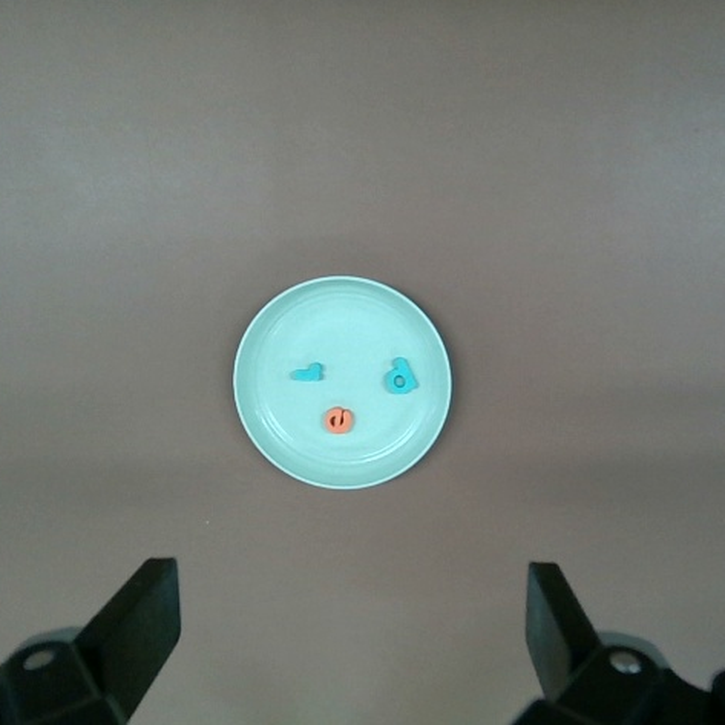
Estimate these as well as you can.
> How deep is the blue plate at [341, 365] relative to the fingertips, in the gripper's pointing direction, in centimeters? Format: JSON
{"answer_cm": 40}
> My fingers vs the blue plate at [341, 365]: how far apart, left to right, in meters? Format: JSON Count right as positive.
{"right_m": -0.04}
